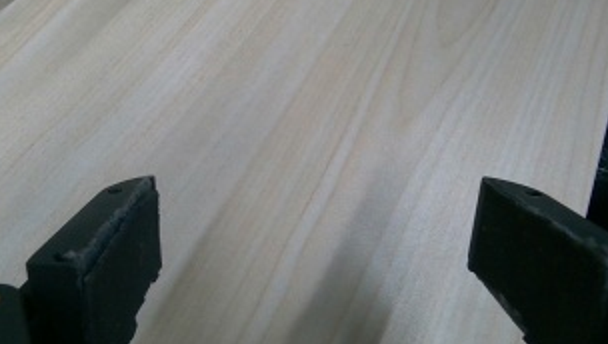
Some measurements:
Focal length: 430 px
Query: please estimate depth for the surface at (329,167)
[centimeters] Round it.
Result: 14 centimeters
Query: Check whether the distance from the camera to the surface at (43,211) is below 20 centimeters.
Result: yes
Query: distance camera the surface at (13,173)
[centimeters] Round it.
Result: 12 centimeters
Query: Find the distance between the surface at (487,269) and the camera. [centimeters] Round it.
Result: 9 centimeters
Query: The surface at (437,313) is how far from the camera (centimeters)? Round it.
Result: 13 centimeters
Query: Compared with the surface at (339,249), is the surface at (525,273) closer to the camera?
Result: yes
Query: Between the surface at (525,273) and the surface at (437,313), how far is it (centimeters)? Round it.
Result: 5 centimeters
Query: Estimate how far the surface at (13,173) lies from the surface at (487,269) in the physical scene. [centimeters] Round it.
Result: 13 centimeters
